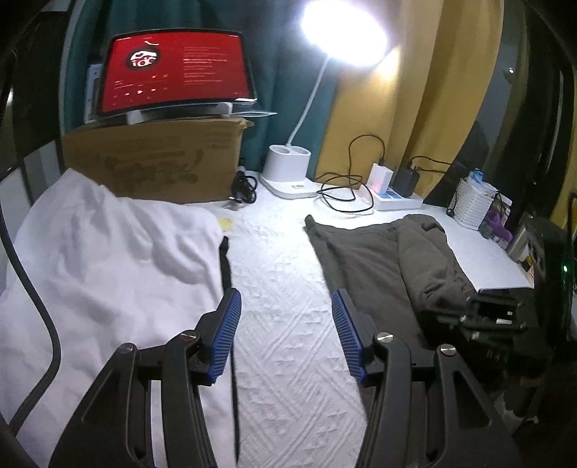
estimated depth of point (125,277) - 6.0 inches
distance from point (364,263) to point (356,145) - 11.3 inches
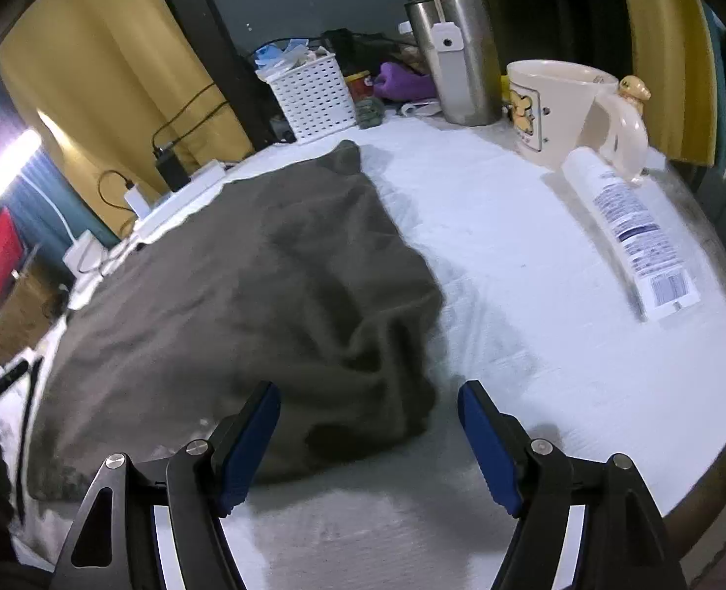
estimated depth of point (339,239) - 7.8 inches
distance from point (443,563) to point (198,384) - 6.4 inches
